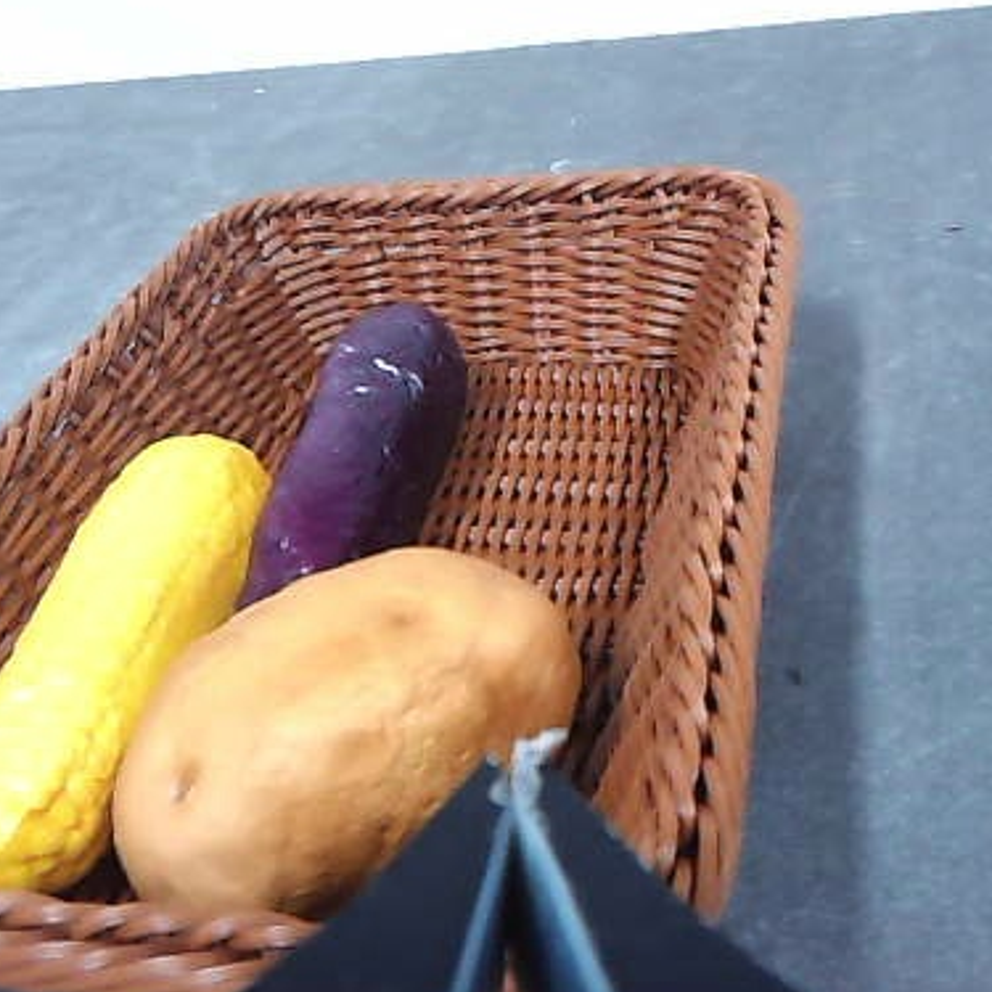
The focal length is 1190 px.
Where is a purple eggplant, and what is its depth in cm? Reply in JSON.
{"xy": [376, 440], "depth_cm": 30.7}
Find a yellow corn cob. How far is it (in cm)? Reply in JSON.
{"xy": [152, 564], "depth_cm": 27.0}
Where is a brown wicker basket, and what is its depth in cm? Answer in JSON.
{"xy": [617, 305], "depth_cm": 38.4}
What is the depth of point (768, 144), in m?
0.542
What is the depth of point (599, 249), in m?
0.378
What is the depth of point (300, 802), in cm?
20.5
